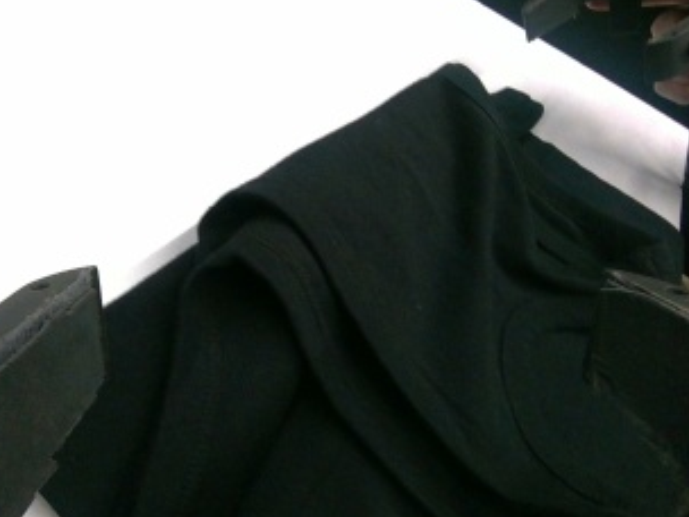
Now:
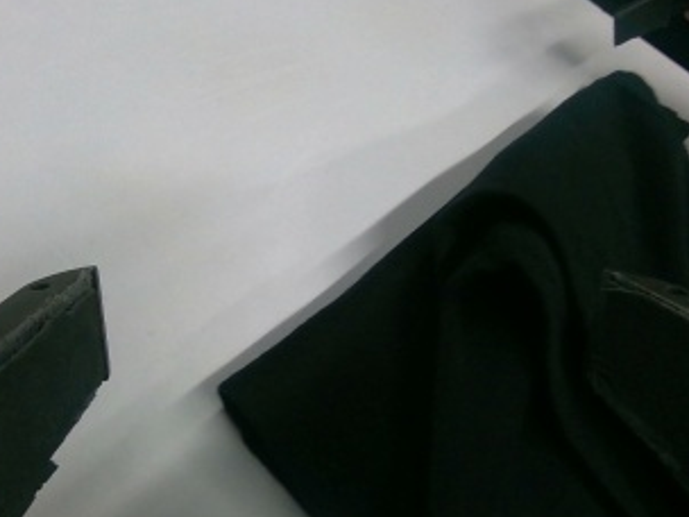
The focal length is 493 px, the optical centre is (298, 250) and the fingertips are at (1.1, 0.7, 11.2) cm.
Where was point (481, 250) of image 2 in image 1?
[221, 248]
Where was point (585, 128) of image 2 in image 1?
[397, 121]
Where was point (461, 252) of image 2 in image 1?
[209, 251]
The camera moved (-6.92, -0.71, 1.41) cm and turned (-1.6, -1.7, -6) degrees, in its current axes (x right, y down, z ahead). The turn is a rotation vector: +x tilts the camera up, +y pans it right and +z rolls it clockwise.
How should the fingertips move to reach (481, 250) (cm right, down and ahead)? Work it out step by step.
In image 1: (221, 248)
Lens distortion: small
With the camera's turn undone = (221, 248) rotated by (1.6, 1.7, 6) degrees = (237, 227)
Shift in x = 237 − 481 = -244 px
Pixels from centre = 237 − 298 = -61 px
Depth = (focal length × move right − pixels from centre × move ahead) ÷ shift = (493 × (-6.92) − (-61) × 1.41) ÷ (-244) = (-3411.56 − (-86.01)) ÷ (-244) = -3325.55 ÷ (-244) = 13.6 cm
Right of the camera = (x − centre x) × depth ÷ focal length = (481 − 298) × 13.6 ÷ 493 = 5.0 cm
Down from the camera = (y − centre y) × depth ÷ focal length = (250 − 250) × 13.6 ÷ 493 = 0.0 cm
From the fingertips = (right, down, depth) − fingertips = (5.0, 0.0, 13.6) − (1.1, 0.7, 11.2) = (3.9, -0.7, 2.4) cm
Would the fingertips close on that exact spot? no
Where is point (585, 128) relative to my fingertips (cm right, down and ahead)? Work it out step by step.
In image 1: (397, 121)
Lens distortion: small
With the camera's turn undone = (397, 121) rotated by (1.6, 1.7, 6) degrees = (427, 117)
Shift in x = 427 − 585 = -158 px
Pixels from centre = 427 − 298 = 129 px
Depth = (focal length × move right − pixels from centre × move ahead) ÷ shift = (493 × (-6.92) − 129 × 1.41) ÷ (-158) = (-3411.56 − 181.89) ÷ (-158) = -3593.45 ÷ (-158) = 22.7 cm
Right of the camera ≈ 13.4 cm
Down from the camera ≈ -5.7 cm
From the fingertips = (right, down, depth) − fingertips = (13.4, -5.7, 22.7) − (1.1, 0.7, 11.2) = (12.3, -6.4, 11.5) cm
Would the fingertips close on that exact spot? no
